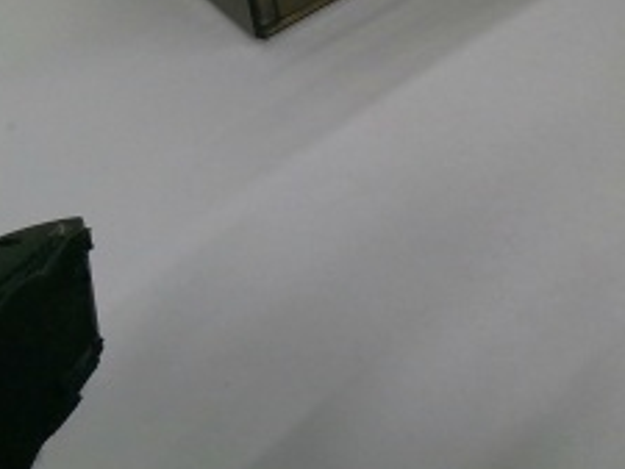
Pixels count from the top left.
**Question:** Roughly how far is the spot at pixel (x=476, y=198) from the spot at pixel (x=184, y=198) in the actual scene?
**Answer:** It comes to 0.079 meters.

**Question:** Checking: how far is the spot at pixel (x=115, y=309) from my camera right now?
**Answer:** It's 0.150 meters away.

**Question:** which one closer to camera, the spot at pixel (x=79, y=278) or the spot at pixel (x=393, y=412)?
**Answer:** The spot at pixel (x=79, y=278) is closest.

